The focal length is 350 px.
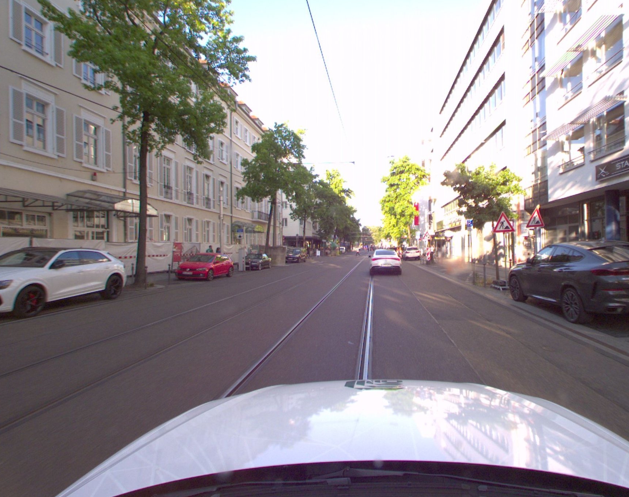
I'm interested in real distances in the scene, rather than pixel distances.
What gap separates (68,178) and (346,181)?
180 feet

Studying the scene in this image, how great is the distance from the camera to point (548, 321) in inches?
266

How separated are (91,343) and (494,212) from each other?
12806mm

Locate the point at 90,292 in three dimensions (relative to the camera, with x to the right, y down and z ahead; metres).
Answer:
(-6.70, 1.33, 12.03)

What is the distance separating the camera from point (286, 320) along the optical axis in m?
7.67

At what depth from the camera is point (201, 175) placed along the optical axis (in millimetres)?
30815

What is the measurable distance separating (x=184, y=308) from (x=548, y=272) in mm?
9224

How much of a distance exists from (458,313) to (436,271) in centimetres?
1513

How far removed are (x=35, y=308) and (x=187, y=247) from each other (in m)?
16.7

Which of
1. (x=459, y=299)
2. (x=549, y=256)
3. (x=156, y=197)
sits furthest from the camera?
(x=156, y=197)

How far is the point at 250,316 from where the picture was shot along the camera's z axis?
8320mm

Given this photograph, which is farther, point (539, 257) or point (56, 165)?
point (56, 165)

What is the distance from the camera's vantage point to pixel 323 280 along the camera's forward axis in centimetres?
1699

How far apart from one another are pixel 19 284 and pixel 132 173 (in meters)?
14.5

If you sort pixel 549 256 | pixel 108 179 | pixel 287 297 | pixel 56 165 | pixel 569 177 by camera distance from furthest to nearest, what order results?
pixel 108 179 > pixel 56 165 > pixel 569 177 > pixel 287 297 > pixel 549 256

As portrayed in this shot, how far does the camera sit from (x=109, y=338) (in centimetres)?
691

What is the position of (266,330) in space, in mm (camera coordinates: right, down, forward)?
(-840, 1516, 6869)

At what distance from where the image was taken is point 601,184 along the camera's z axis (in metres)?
12.1

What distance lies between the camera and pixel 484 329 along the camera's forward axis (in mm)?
6176

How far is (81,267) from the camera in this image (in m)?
11.7

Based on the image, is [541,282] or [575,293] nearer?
[575,293]

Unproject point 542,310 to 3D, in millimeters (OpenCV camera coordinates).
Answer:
(5574, 1510, 7899)

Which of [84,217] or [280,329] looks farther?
[84,217]
